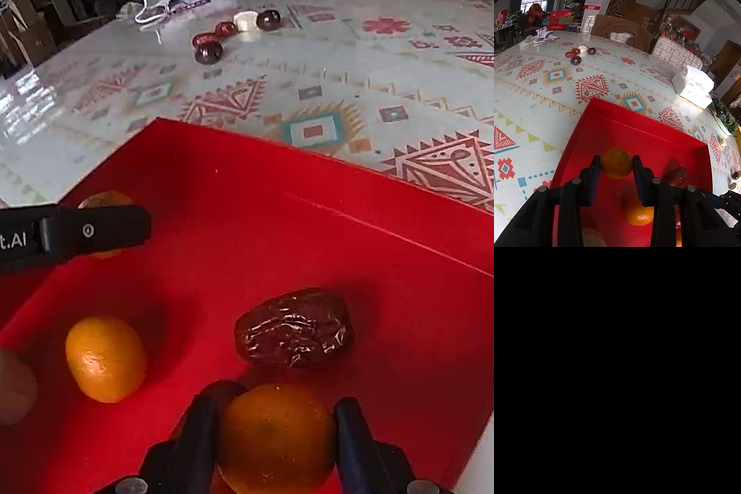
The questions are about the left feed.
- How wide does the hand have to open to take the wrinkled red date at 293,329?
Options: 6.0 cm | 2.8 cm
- 2.8 cm
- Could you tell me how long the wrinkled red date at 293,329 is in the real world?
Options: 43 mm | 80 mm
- 43 mm
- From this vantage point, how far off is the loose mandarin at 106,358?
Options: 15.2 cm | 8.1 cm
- 15.2 cm
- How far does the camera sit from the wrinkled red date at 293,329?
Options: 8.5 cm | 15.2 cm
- 15.2 cm
